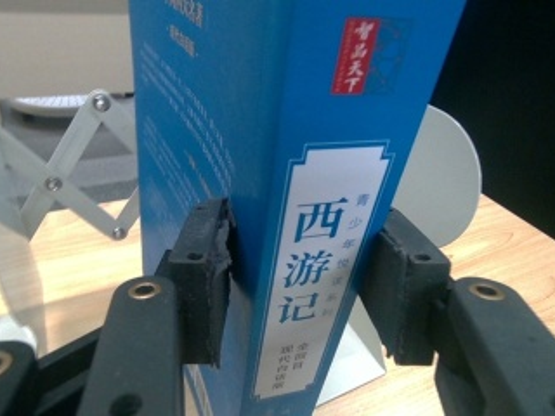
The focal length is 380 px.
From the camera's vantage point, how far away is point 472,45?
117.9 cm

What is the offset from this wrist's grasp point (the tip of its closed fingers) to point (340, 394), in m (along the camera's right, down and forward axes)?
(0.038, 0.112, 0.130)

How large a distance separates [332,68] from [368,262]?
0.150ft

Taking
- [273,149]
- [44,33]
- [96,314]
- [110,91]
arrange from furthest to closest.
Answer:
[110,91] → [44,33] → [96,314] → [273,149]

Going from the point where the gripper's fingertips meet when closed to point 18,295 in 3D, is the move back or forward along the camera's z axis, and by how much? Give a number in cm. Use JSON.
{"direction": "forward", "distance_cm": 5.8}

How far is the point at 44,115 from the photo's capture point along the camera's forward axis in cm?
160.9

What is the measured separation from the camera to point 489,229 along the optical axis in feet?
1.385

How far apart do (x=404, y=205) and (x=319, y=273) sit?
6.00 inches

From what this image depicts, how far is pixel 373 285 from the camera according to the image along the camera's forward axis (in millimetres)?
86

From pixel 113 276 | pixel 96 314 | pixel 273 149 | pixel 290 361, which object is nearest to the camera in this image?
pixel 273 149

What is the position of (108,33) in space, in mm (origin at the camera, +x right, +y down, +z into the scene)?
(-550, -567, 1181)

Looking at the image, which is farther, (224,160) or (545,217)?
(545,217)

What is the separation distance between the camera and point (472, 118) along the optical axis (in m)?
1.195

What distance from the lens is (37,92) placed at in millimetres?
1189

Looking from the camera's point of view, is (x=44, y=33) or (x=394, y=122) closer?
(x=394, y=122)

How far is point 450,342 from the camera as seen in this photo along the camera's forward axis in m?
0.072

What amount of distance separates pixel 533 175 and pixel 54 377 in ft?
3.940

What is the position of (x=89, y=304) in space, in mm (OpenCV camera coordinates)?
(-139, 71, 268)

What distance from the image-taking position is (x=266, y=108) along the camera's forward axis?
0.063 metres

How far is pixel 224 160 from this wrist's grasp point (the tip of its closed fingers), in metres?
0.037

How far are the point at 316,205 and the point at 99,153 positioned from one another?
1.703 m

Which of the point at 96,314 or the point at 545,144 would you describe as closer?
the point at 96,314

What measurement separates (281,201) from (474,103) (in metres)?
1.305

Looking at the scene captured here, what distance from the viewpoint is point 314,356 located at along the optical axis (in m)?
0.100

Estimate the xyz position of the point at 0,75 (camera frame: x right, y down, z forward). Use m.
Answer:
(-0.866, -0.416, 1.112)

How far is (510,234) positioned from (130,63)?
49.44 inches

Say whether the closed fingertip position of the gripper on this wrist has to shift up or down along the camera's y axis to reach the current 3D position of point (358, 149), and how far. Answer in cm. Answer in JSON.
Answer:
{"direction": "up", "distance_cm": 1.8}
